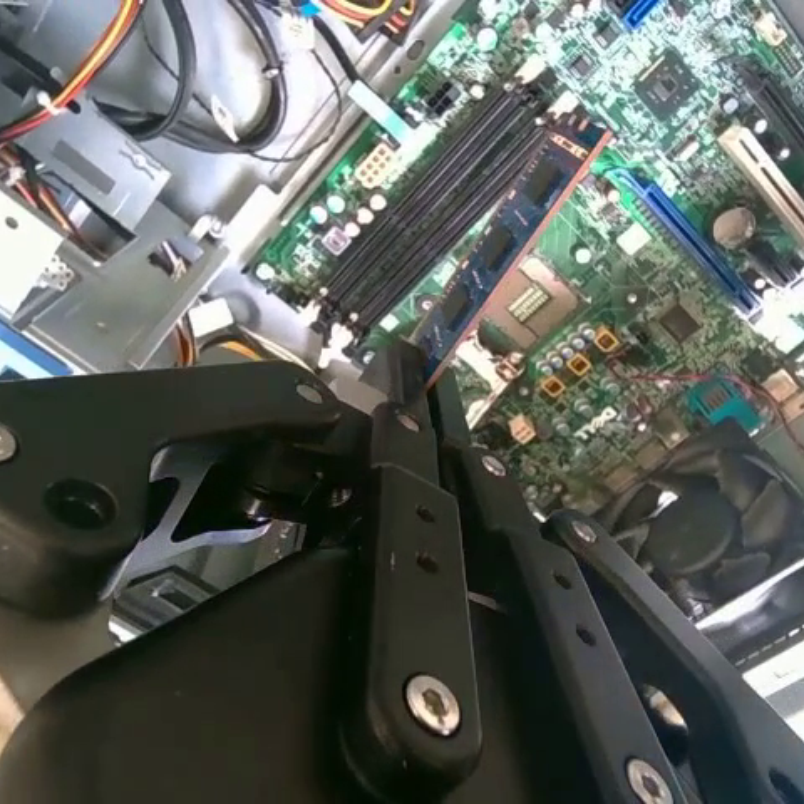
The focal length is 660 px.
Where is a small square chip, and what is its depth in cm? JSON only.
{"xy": [665, 84], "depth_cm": 29.2}
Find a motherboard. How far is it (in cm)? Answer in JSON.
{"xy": [736, 213], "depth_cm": 31.3}
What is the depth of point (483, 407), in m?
0.36
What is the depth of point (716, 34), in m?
0.28
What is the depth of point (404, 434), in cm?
11.6
